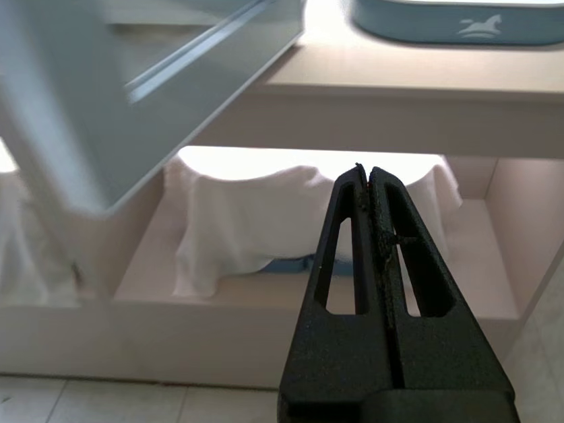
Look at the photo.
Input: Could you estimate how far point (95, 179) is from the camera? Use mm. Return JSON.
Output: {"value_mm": 318}
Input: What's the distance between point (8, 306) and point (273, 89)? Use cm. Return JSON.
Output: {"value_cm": 77.3}
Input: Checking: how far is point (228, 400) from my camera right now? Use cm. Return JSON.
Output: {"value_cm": 115.6}
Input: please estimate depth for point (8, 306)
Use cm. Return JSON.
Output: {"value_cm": 95.7}
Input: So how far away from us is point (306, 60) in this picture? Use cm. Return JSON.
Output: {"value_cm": 55.7}
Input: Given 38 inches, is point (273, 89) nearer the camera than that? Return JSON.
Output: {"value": true}
